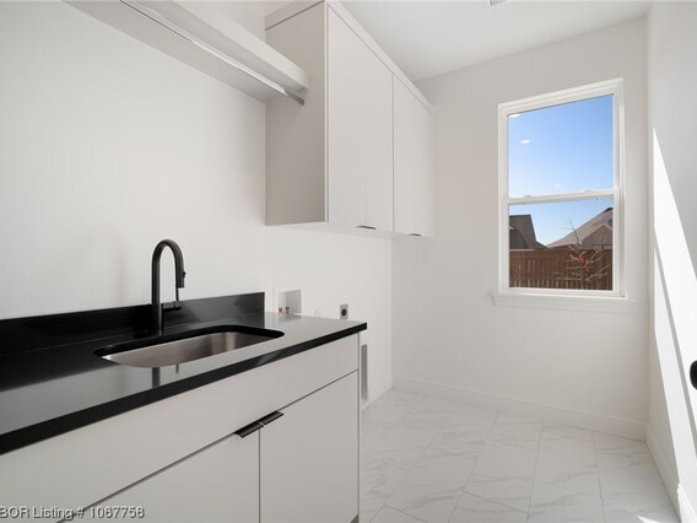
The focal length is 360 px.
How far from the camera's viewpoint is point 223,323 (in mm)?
1577

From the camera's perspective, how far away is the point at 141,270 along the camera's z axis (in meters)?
1.41

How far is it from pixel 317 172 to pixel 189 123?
0.60m

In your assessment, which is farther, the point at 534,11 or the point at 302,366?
the point at 534,11

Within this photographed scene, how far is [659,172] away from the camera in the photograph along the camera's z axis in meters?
1.97

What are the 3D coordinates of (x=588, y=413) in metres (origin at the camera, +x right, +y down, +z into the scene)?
(1.70, 1.07, 2.49)

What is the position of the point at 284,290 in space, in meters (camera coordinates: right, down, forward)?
(-0.37, 0.17, 2.07)

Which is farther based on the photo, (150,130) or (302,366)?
(150,130)

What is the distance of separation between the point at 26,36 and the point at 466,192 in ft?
8.84

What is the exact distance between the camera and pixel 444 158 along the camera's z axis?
9.98 feet

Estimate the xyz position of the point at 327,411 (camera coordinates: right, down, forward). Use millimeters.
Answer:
(-78, 555, 1316)

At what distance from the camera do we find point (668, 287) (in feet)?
5.83

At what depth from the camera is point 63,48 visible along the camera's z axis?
1191mm

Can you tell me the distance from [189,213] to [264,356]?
2.84 feet

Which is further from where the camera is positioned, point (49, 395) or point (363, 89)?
point (363, 89)

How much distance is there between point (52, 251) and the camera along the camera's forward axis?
1.16 m

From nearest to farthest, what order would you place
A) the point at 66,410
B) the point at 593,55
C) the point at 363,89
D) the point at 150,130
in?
the point at 66,410, the point at 150,130, the point at 363,89, the point at 593,55

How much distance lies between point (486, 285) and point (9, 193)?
281 cm

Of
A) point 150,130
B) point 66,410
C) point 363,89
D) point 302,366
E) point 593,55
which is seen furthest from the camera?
point 593,55

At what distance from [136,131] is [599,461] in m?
2.95

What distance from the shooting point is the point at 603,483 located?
6.18 feet

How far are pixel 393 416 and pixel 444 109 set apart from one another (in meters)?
2.55

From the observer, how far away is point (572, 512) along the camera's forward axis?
1662 mm
